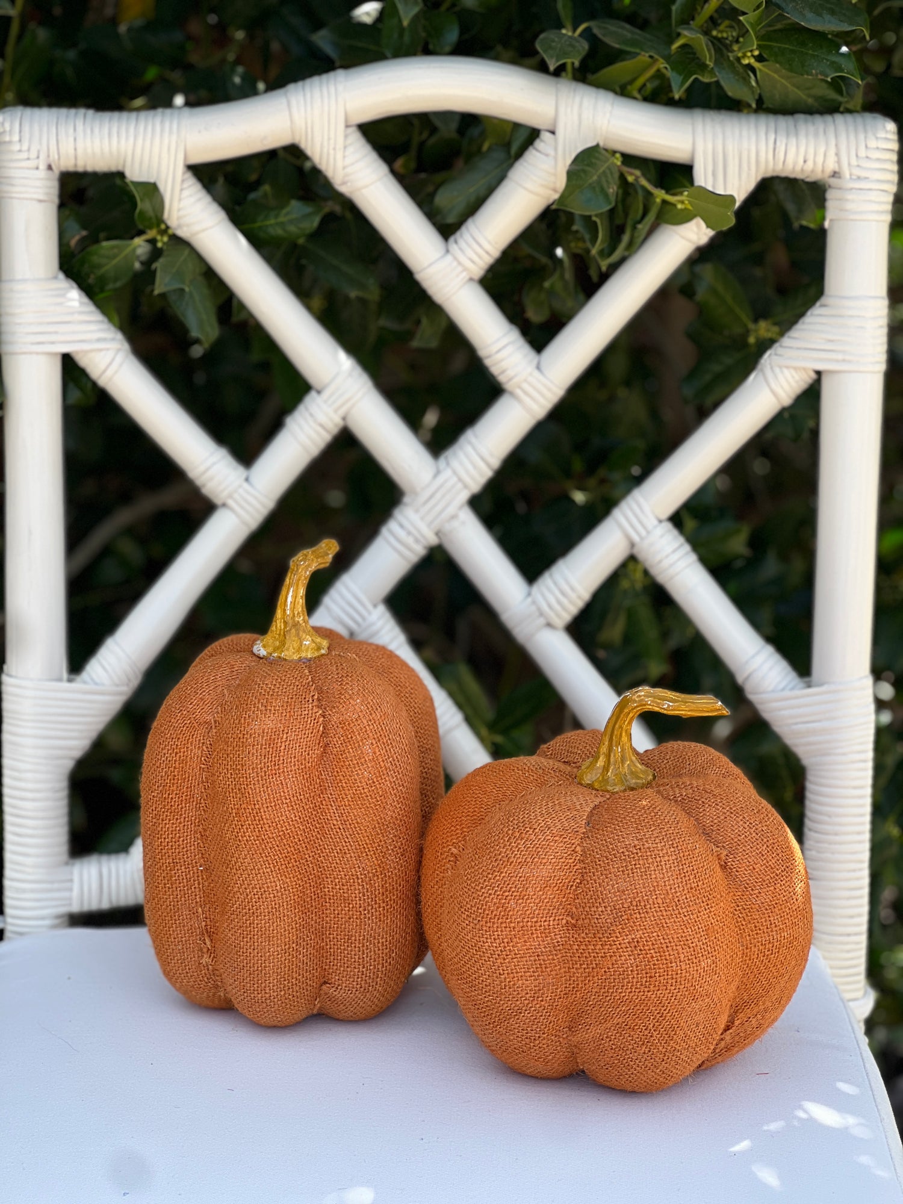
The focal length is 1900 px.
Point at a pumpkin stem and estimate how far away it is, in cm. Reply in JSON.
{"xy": [620, 744], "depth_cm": 89.4}
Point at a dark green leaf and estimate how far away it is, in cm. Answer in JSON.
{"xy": [806, 53], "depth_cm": 101.7}
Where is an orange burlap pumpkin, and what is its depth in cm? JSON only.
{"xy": [289, 819], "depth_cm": 90.6}
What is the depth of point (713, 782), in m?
0.90
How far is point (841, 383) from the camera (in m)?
1.07
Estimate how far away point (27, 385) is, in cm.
106.8
